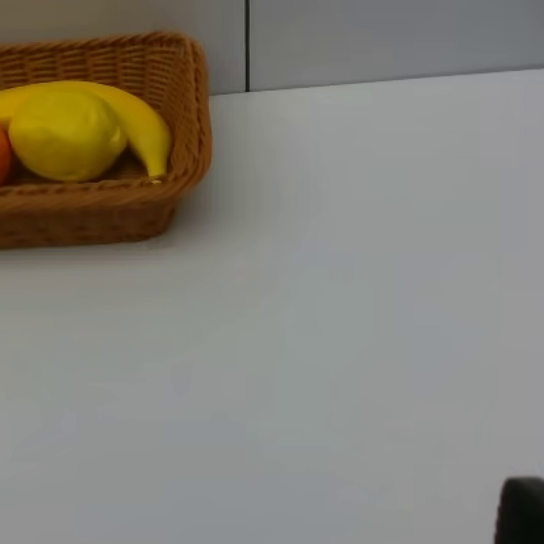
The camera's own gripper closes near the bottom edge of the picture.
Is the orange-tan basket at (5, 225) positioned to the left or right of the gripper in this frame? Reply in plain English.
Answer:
Left!
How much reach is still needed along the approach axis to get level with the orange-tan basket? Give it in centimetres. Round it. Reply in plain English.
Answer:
About 41 centimetres, forward only.
